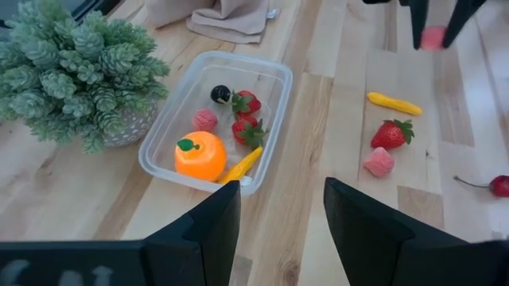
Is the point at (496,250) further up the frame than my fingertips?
No.
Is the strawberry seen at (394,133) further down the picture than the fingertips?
No.
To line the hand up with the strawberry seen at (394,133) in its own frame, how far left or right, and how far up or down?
14.2 cm right, 2.9 cm down.
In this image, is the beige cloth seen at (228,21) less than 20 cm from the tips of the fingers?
No.
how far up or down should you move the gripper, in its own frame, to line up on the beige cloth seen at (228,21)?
10.3 cm up.
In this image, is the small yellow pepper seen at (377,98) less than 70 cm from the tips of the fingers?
Yes.
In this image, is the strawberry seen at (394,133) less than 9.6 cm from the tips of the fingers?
No.
